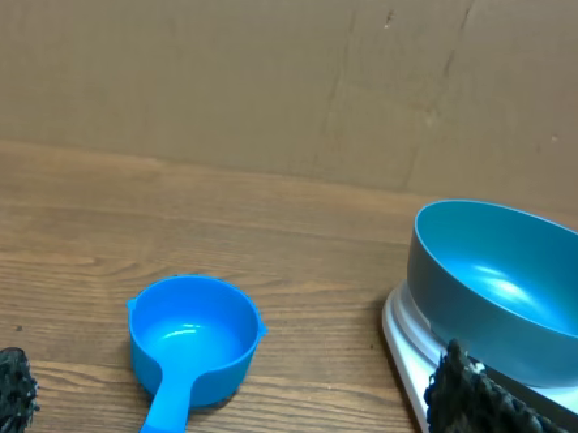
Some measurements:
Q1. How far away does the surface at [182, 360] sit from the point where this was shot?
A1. About 28.8 centimetres

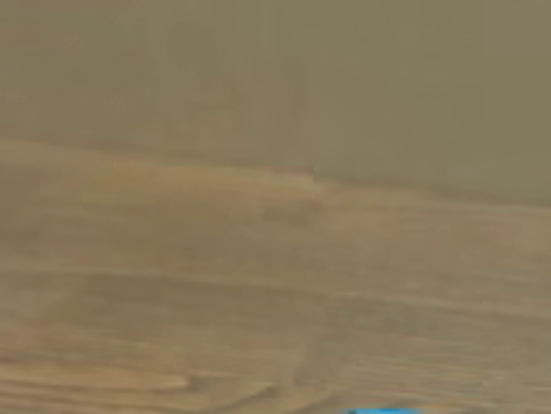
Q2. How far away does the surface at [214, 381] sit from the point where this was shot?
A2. About 40.6 centimetres

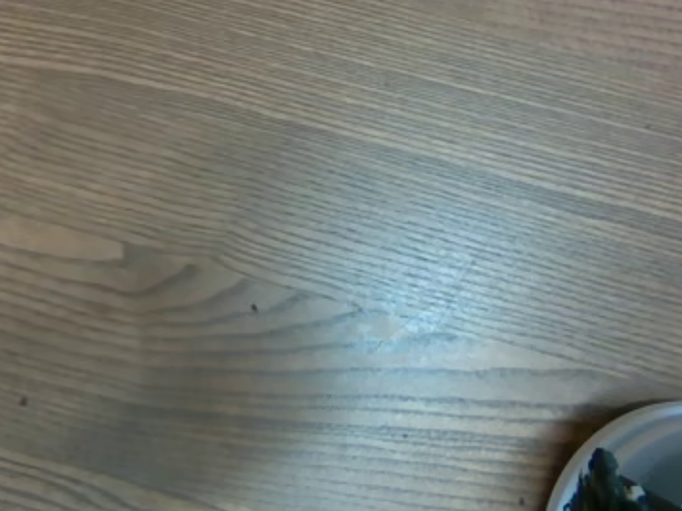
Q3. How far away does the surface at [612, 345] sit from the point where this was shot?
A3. About 35.4 centimetres

